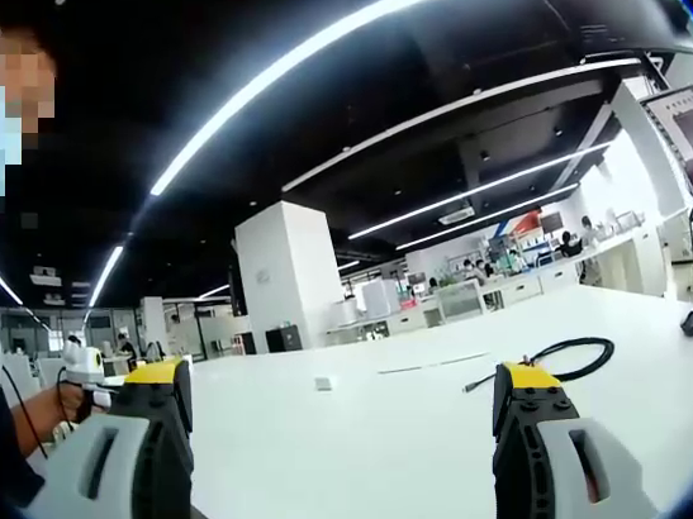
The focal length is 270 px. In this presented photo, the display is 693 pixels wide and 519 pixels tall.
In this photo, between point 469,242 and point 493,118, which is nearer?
point 493,118

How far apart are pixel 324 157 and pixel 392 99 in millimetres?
1104

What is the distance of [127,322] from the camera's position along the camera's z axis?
4972 mm

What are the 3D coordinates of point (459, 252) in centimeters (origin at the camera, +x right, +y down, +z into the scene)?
(233.8, -13.6, 526.7)

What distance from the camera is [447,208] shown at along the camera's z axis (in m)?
5.168

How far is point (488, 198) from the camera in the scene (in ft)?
17.254

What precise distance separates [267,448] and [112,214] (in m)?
4.011

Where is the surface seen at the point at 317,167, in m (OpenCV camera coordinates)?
(-0.348, -1.108, 3.119)

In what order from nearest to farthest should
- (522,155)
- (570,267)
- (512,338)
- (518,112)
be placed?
1. (512,338)
2. (570,267)
3. (518,112)
4. (522,155)

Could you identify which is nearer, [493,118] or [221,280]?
[493,118]

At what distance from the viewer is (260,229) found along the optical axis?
138.84 inches

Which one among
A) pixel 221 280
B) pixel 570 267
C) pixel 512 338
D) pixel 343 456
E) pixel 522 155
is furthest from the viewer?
pixel 221 280

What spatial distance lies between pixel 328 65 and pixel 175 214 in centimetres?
283.1

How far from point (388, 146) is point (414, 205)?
6.868 ft

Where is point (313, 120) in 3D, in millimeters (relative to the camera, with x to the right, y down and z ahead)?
(-335, -1435, 2521)

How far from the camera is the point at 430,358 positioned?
26.29 inches

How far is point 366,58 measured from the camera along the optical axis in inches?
74.47

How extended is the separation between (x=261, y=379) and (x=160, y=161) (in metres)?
2.667

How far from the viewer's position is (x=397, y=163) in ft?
11.890

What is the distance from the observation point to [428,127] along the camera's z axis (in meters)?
2.940

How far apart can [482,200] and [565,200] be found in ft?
8.548

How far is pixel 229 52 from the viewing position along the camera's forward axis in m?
1.486

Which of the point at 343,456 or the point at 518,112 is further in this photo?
the point at 518,112
